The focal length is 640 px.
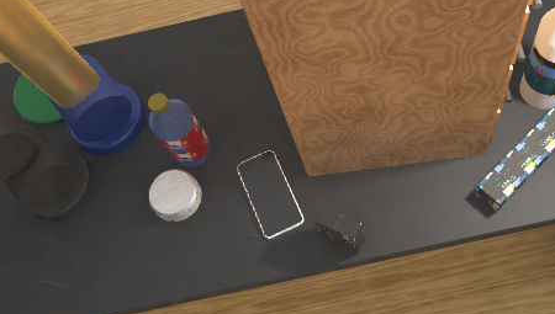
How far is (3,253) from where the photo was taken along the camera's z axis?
44.52 inches

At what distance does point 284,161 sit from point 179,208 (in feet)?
0.627

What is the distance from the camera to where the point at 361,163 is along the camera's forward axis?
1.042m

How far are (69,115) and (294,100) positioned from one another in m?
0.423

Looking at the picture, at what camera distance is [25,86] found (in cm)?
124.4

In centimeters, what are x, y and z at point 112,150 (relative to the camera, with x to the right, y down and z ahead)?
(-29.0, -1.2, 115.1)

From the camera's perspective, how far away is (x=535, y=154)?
98.4cm

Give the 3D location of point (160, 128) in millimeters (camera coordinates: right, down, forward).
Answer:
(-181, -45, 1008)

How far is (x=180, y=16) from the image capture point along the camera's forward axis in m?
2.044

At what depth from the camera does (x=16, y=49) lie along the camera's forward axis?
89.1 cm

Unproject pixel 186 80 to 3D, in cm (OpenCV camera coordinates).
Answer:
(-16.9, -14.4, 120.1)

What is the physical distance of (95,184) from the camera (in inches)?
45.29

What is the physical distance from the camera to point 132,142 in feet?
3.812

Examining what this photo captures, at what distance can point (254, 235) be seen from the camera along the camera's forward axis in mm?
1059
